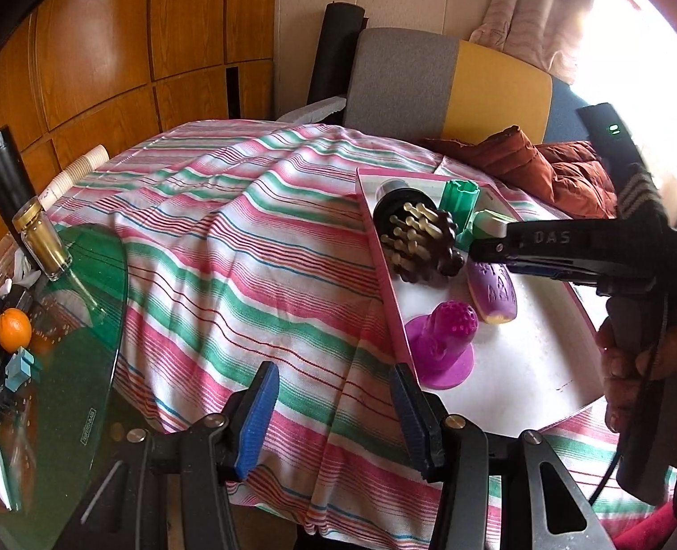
Estimate the distance from the camera to the spot at pixel column 395, row 474. Use cm. Answer in JSON. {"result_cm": 11.9}
Say which is nearer to the lens: the spot at pixel column 364, row 443 or the spot at pixel column 432, row 459. Answer in JSON. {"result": "spot at pixel column 432, row 459"}
Estimate depth: the spot at pixel column 474, row 278. Use cm. Answer in JSON. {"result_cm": 20.1}
hey which is further back, the spot at pixel column 159, row 105 or the spot at pixel column 210, row 90
Answer in JSON. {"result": "spot at pixel column 210, row 90"}
